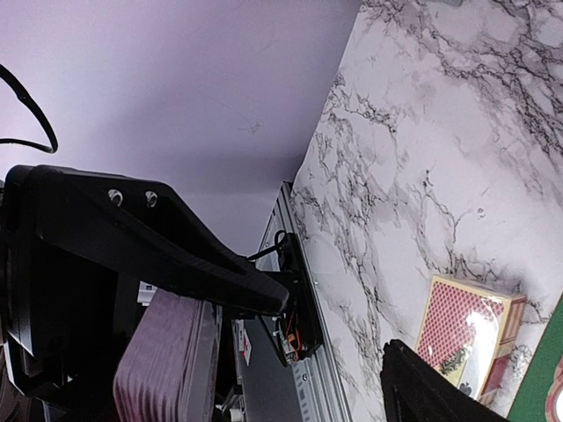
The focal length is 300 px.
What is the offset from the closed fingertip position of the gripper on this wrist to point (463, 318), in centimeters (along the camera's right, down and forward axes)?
(11.1, 1.4, 5.5)

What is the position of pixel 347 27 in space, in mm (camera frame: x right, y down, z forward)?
(113, -279, 401)

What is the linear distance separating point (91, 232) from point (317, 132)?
0.415 m

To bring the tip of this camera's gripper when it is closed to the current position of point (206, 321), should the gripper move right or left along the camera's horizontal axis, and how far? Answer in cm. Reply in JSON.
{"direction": "left", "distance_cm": 2.0}

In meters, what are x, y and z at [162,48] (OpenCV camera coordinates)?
(-0.164, -0.234, 0.382)

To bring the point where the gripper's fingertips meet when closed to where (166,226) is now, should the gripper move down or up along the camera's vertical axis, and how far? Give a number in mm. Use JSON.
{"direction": "up", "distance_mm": 44}

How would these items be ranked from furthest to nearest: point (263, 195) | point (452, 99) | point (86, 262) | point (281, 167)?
point (263, 195), point (281, 167), point (452, 99), point (86, 262)

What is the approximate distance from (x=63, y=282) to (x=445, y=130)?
254 millimetres

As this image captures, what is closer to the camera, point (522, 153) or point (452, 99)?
point (522, 153)

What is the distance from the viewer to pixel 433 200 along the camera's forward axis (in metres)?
0.213

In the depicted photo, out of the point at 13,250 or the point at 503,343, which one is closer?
the point at 13,250

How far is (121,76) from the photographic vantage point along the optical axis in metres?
0.395

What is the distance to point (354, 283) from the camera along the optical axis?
305 mm

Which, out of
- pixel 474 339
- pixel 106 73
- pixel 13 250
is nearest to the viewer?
pixel 13 250

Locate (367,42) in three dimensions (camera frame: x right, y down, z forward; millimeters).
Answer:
(114, -205, 324)

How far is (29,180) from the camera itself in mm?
75

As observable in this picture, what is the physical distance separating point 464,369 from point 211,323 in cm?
15.5

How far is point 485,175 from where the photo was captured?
0.166 metres

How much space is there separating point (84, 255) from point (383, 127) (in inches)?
11.21

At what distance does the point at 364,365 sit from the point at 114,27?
530 mm

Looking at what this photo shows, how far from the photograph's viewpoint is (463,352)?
0.465ft

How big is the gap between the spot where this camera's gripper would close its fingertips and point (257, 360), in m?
0.586

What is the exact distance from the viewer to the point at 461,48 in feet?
0.603

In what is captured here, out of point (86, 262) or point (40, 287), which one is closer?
point (40, 287)

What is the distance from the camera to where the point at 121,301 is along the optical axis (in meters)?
0.129

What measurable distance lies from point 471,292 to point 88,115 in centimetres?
54.5

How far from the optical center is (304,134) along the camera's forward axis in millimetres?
521
